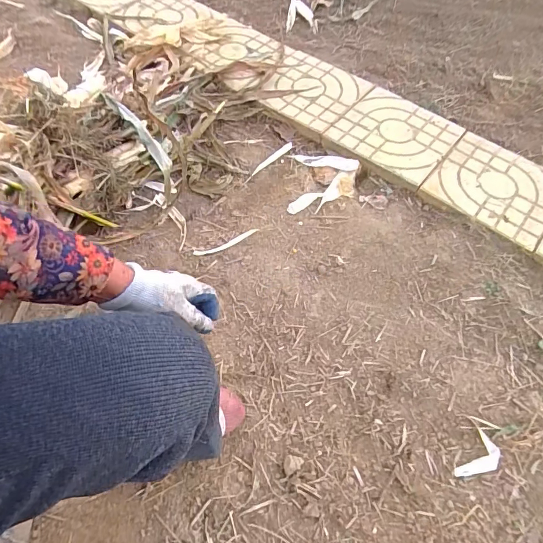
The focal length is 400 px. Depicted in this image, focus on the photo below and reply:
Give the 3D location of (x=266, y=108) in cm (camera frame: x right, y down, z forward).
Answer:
(-1.4, -46.6, 114.7)

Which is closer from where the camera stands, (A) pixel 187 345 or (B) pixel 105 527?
(A) pixel 187 345

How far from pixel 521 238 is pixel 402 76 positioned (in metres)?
0.678

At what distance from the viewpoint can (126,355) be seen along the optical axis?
0.278 meters

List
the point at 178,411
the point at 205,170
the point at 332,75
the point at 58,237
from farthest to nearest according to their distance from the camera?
the point at 332,75 > the point at 205,170 > the point at 58,237 > the point at 178,411

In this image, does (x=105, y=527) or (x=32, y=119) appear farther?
(x=32, y=119)

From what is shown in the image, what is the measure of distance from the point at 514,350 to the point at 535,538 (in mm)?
324

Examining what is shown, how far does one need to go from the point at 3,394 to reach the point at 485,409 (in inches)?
29.58

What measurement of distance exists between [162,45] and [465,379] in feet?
3.999

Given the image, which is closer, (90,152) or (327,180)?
(90,152)

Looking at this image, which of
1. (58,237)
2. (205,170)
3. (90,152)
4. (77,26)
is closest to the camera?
(58,237)

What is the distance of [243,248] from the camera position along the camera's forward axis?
2.931 ft

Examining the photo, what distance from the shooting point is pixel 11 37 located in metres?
1.297

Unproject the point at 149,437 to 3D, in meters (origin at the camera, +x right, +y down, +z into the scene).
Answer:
(-0.084, 0.114, 0.275)

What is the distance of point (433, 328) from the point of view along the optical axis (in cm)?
81.6

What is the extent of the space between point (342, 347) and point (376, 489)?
0.246 metres

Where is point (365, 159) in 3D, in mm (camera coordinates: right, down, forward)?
(250, -295, 1060)

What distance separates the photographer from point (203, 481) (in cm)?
61.6

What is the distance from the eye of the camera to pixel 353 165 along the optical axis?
1.054 metres

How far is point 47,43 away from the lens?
4.337 feet

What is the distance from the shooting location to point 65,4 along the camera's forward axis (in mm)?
1399

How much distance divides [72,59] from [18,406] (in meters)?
1.312

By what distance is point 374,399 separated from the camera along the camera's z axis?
2.366 ft
